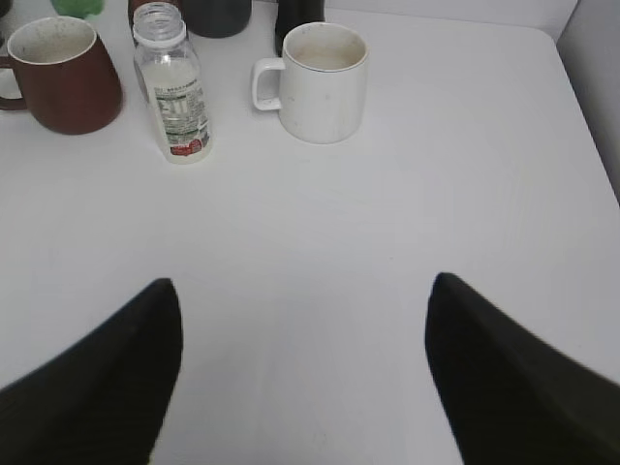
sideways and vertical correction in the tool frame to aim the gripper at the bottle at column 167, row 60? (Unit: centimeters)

To line the gripper up with the bottle at column 167, row 60 in its own frame, it should move 10.1 cm to the left and 2.9 cm up.

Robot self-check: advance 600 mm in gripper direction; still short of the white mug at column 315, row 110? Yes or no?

no

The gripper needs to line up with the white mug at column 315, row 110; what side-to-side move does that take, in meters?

Close to 0.014 m to the right.

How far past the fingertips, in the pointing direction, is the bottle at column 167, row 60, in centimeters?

Roughly 28.3 cm ahead of the tips.

